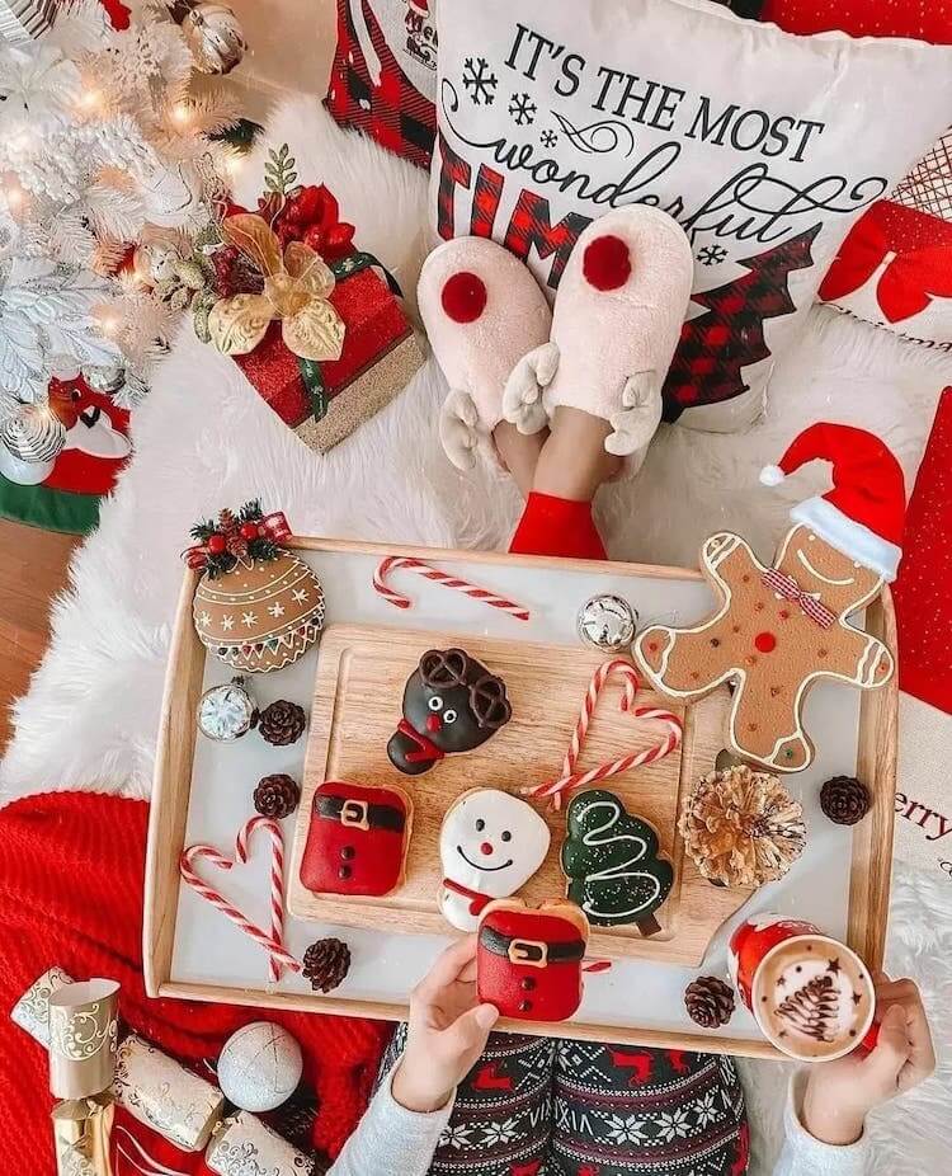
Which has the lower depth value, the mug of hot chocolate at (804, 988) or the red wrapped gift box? the mug of hot chocolate
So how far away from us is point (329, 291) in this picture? 1.28 meters
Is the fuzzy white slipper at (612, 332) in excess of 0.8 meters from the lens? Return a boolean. true
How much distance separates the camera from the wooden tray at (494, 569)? 1.18 meters
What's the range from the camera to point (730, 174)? 1.14 meters
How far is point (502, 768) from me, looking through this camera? 1.16 meters
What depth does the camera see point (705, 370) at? 1.29 meters
